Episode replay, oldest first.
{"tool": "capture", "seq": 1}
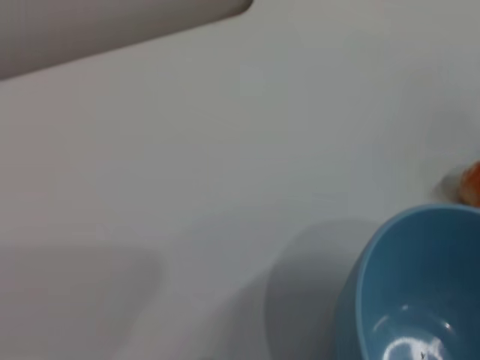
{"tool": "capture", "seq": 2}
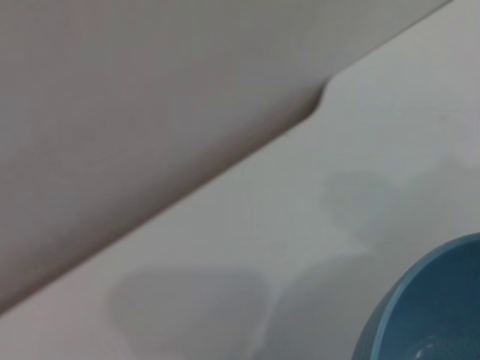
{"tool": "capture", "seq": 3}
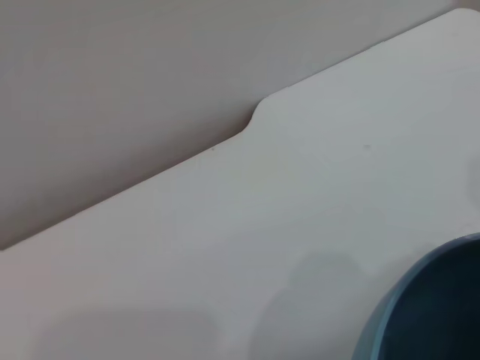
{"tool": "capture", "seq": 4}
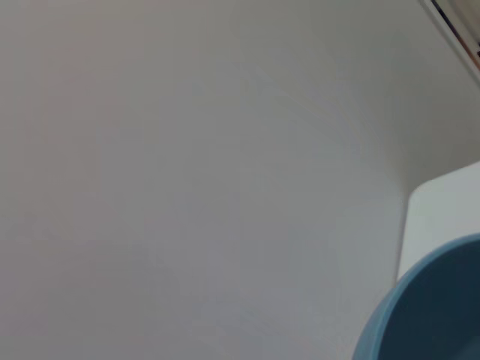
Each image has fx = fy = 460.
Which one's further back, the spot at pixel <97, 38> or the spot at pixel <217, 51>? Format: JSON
{"estimate": "spot at pixel <217, 51>"}
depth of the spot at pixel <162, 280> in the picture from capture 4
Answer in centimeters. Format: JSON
{"estimate_cm": 34.4}
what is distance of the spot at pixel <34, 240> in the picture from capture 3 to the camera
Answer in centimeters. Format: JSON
{"estimate_cm": 31.3}
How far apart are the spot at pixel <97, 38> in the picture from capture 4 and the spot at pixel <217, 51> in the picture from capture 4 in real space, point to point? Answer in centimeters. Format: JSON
{"estimate_cm": 13.3}
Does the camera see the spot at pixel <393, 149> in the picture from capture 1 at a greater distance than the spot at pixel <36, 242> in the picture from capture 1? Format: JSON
{"estimate": true}
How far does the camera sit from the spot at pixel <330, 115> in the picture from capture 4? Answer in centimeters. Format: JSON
{"estimate_cm": 57.6}
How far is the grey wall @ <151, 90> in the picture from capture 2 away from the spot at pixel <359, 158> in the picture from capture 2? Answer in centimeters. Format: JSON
{"estimate_cm": 18.7}
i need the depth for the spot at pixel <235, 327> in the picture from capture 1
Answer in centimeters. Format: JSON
{"estimate_cm": 25.0}
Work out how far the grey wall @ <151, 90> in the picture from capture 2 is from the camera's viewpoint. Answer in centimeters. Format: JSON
{"estimate_cm": 29.1}
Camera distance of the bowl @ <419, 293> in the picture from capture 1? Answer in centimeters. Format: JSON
{"estimate_cm": 25.9}
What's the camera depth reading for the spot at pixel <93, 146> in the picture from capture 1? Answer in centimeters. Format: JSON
{"estimate_cm": 28.8}
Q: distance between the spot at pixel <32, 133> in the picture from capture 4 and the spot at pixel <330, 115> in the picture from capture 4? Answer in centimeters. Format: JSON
{"estimate_cm": 37.1}
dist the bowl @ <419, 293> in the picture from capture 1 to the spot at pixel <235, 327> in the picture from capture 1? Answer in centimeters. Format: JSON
{"estimate_cm": 10.5}
